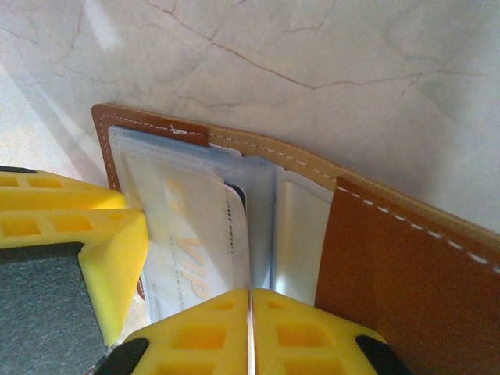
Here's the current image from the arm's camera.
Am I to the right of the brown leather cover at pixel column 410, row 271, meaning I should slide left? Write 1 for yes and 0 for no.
0
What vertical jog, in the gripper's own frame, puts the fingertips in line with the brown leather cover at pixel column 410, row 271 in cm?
3.1cm up
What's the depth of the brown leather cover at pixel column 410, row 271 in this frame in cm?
around 6.0cm
